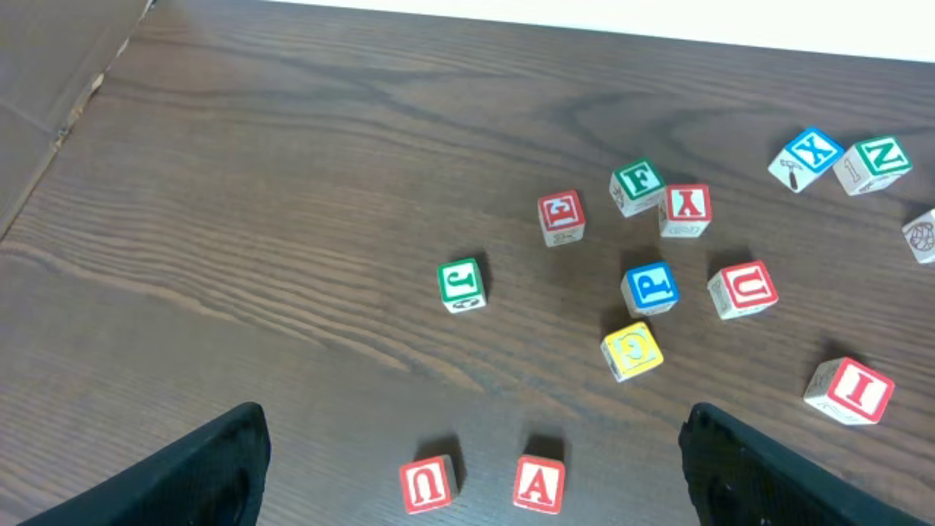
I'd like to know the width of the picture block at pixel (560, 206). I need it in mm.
32 millimetres.

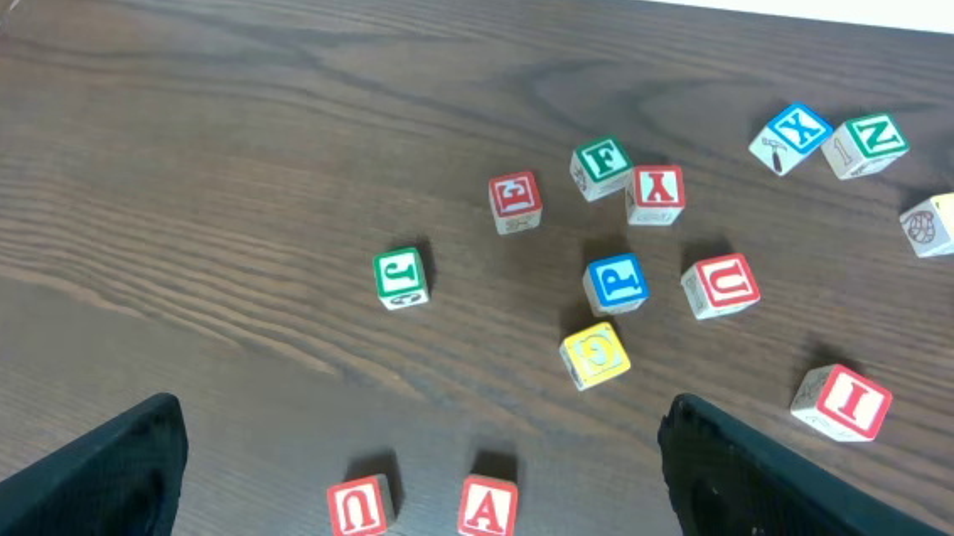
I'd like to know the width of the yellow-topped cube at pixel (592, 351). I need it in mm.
34 millimetres.

